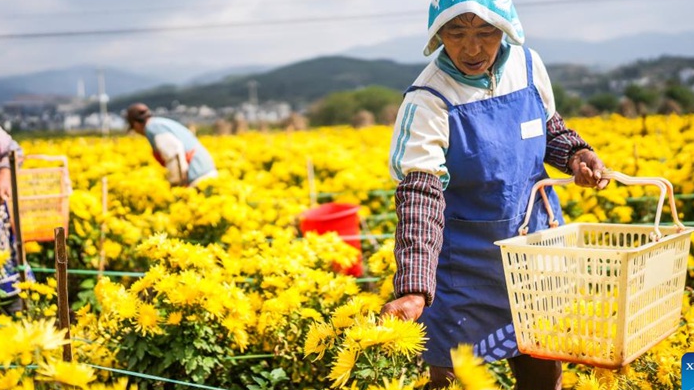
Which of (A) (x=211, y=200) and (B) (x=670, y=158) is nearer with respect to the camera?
(A) (x=211, y=200)

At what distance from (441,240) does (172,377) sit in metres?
1.12

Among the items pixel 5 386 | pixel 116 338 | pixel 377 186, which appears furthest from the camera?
pixel 377 186

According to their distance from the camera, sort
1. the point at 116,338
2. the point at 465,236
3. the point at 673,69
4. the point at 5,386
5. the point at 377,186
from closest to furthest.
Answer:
the point at 5,386 → the point at 465,236 → the point at 116,338 → the point at 377,186 → the point at 673,69

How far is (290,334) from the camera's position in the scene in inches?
104

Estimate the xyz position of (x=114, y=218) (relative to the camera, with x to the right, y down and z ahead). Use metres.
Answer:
(-1.53, 0.15, 4.83)

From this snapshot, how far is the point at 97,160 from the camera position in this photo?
29.7 ft

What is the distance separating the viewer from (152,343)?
2.42m

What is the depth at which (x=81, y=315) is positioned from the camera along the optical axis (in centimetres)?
269

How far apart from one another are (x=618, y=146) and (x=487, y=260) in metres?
6.60

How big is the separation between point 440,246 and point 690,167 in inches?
180

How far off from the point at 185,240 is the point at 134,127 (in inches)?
60.4

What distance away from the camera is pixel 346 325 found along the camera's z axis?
1662 millimetres

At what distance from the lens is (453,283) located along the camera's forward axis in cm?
211

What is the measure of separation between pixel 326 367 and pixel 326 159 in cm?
497

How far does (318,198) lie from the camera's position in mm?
6968

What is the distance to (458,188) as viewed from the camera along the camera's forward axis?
81.5 inches

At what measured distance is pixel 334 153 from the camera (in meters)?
7.96

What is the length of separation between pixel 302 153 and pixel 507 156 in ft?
23.0

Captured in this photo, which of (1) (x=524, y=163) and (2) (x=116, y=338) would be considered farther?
(2) (x=116, y=338)

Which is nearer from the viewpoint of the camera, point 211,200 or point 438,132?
point 438,132

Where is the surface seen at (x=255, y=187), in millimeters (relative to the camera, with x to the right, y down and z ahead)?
(-808, -66, 6496)

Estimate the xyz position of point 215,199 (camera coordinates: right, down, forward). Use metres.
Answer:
(-0.78, 0.03, 4.38)
